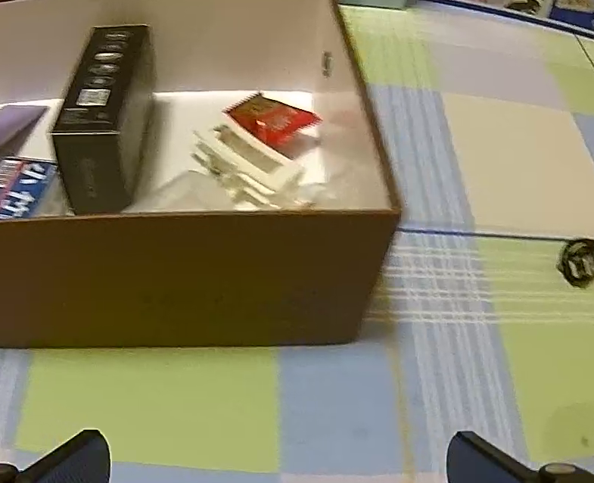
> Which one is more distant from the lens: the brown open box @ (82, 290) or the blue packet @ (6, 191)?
The blue packet sits farther back.
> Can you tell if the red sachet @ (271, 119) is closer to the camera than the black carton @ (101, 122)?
Nope
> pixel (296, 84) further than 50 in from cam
Nope
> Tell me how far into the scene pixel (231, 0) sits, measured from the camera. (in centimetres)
40.3 cm or so.
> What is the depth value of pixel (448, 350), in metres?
0.338 m from the camera.
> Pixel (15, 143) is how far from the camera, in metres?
Maybe 0.417 m.
